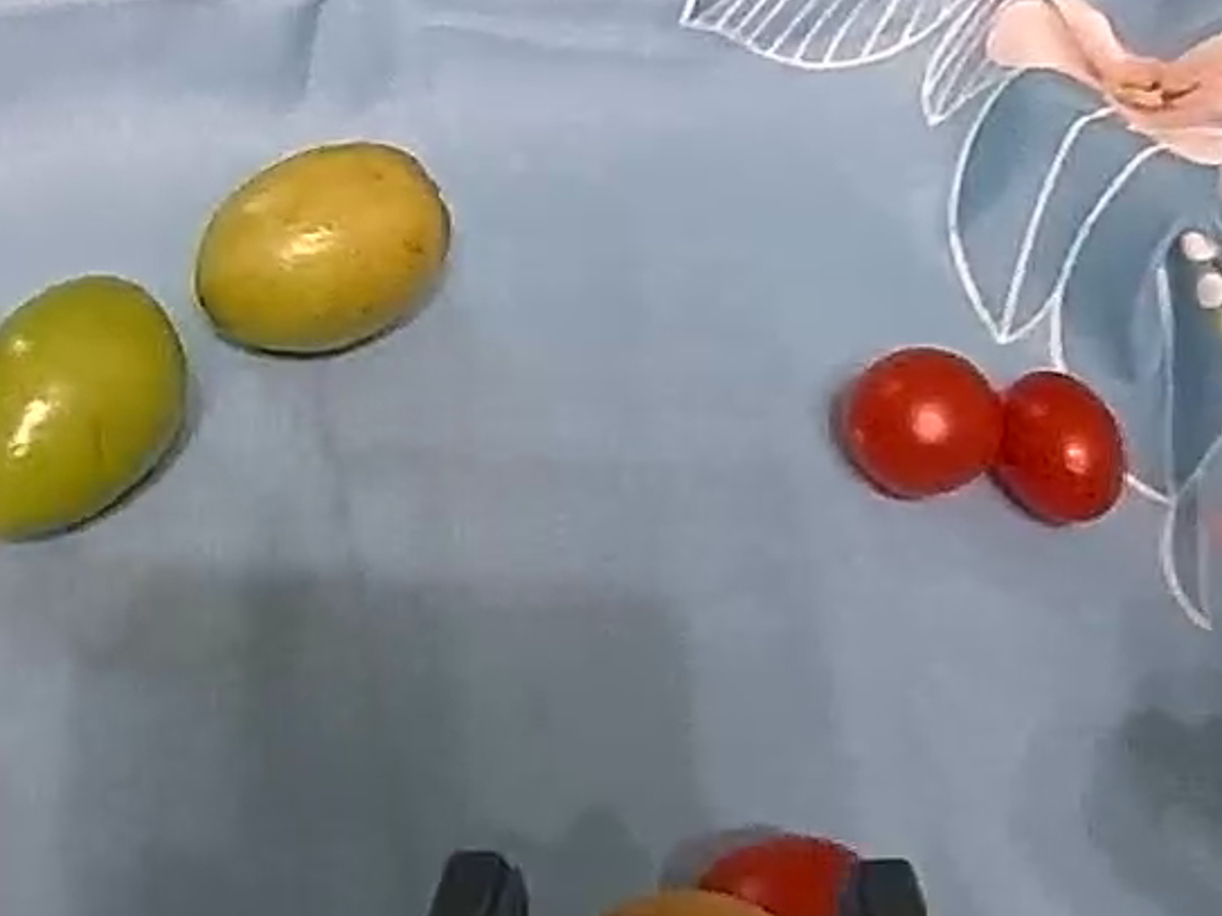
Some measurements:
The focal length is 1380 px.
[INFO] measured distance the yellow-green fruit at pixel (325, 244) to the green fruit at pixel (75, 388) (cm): 5.1
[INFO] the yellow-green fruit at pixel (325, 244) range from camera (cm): 22.0
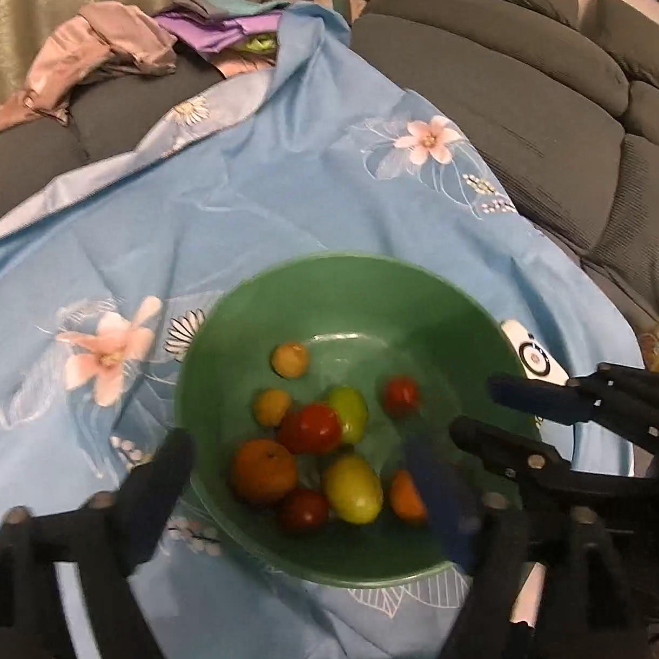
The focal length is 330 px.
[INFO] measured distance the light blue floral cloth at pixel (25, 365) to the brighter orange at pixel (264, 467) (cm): 25.9
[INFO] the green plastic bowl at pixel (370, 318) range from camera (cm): 25.5
